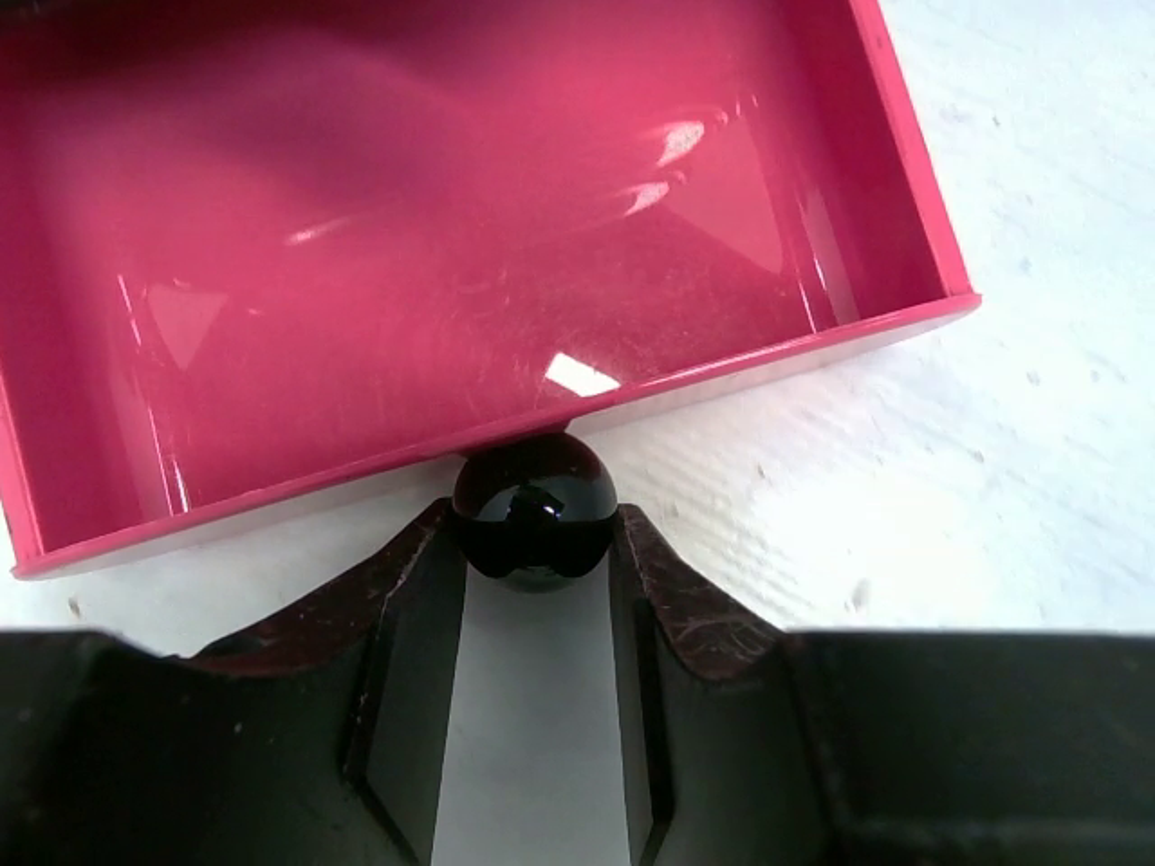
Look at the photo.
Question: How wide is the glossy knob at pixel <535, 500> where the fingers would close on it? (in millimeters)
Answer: About 29 mm

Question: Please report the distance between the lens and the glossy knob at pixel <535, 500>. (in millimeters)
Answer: About 119 mm

